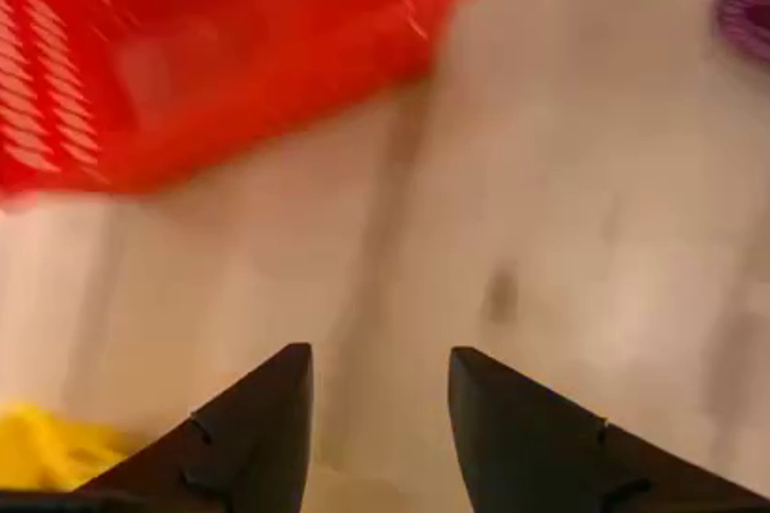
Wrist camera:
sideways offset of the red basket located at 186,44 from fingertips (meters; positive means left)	0.060
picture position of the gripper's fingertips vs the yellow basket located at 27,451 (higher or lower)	higher
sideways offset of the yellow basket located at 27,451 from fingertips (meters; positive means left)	0.096
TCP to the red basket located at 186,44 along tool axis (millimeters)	155
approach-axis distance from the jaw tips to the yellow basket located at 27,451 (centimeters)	5.4
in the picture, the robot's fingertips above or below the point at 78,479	above
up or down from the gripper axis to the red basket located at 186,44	up
